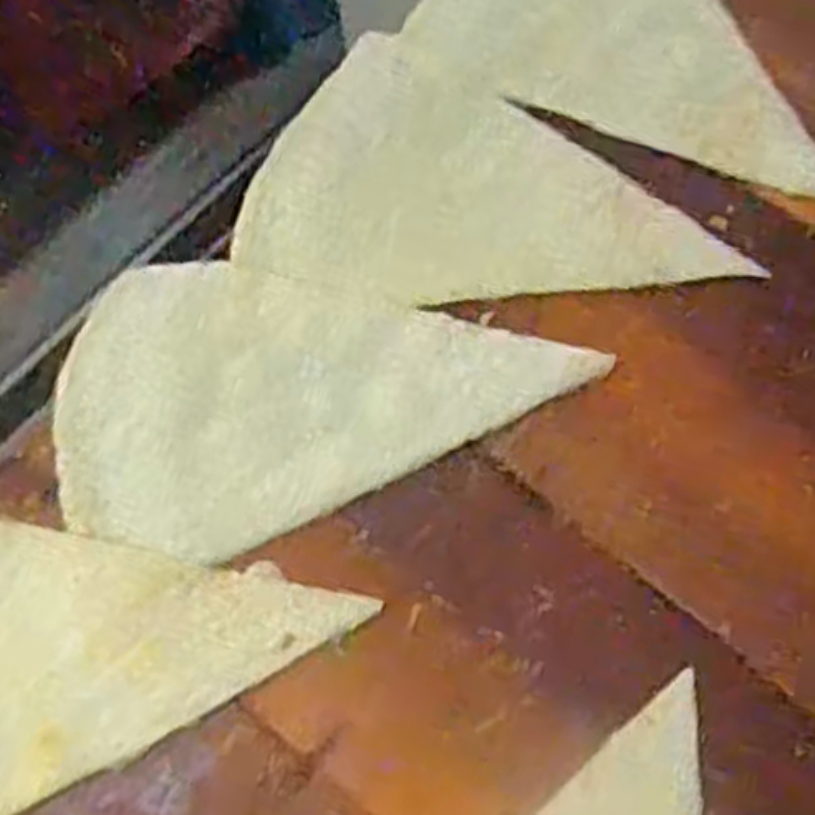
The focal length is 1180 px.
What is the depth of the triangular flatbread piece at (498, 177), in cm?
59.4
